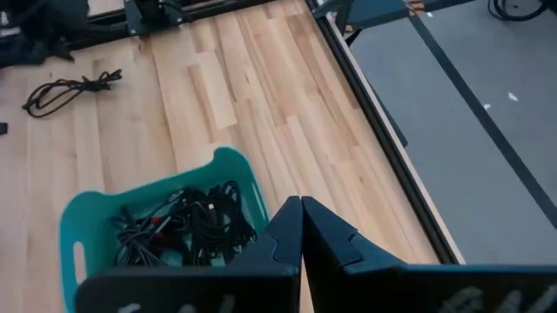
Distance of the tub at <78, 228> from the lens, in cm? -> 41.0 cm
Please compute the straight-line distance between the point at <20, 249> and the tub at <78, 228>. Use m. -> 0.177 m
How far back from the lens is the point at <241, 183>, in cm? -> 49.6 cm
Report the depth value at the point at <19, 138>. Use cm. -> 56.3 cm
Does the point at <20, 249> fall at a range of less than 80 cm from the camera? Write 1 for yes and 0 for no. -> 1
